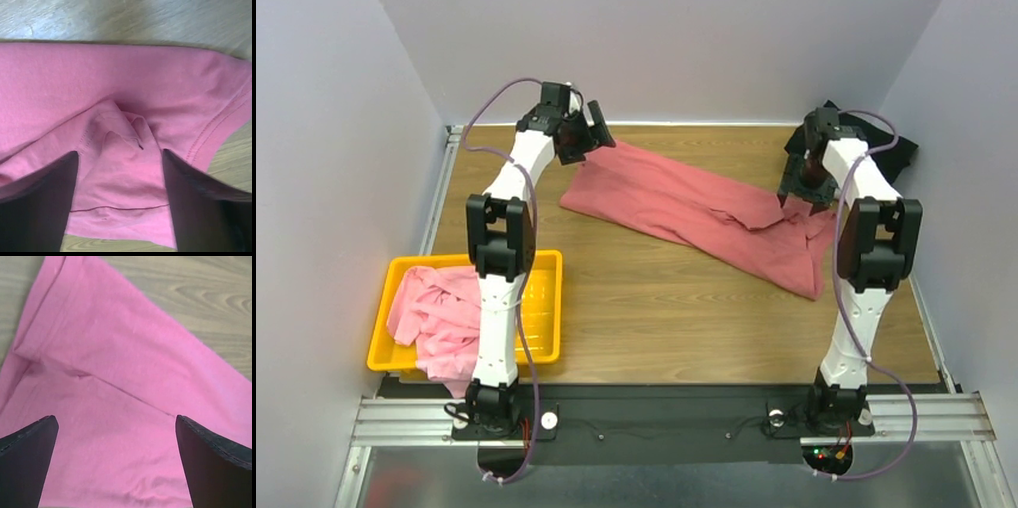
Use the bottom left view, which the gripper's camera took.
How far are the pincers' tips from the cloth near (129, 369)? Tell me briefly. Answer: Close to 10.7 cm.
